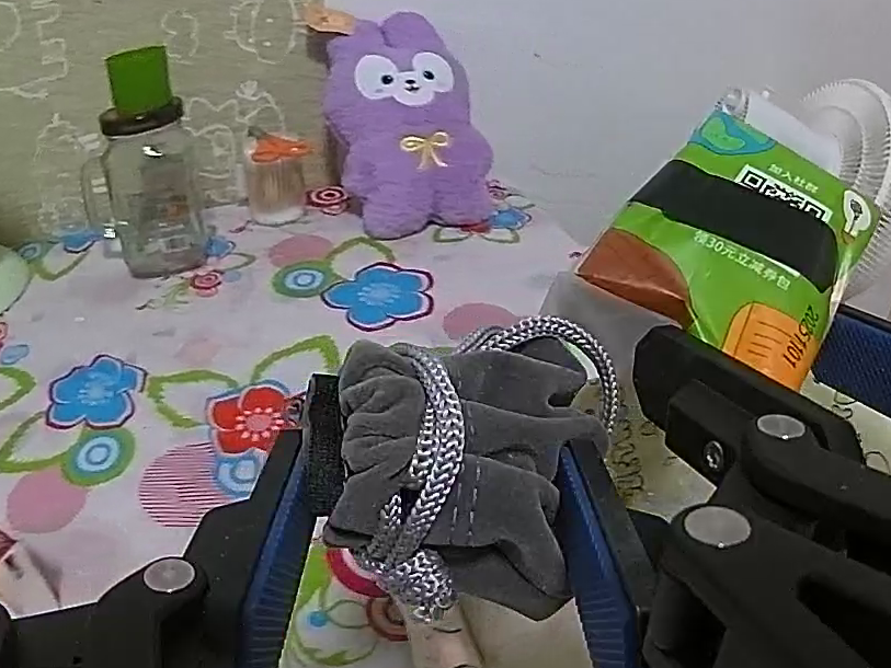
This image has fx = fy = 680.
| the purple plush bunny at (397, 85) width, estimated | 119 millimeters |
| the green lid at (140, 85) z distance from camera | 478 millimeters |
| distance camera to the purple plush bunny at (397, 85) | 580 millimeters |
